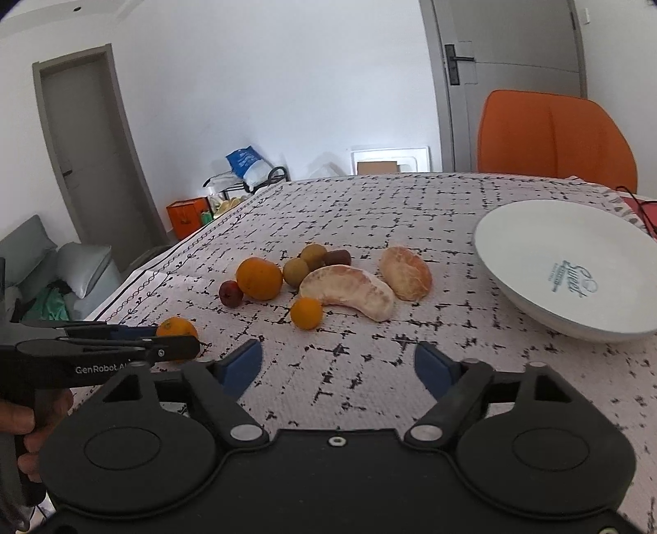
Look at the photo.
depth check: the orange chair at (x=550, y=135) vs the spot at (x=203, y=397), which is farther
The orange chair at (x=550, y=135).

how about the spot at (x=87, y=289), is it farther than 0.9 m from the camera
Yep.

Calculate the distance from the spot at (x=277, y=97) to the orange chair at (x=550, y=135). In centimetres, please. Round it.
About 163 cm.

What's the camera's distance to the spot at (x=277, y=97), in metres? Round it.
About 1.69 m.

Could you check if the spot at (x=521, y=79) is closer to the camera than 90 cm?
Nope.

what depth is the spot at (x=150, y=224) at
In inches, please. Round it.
About 95 in.

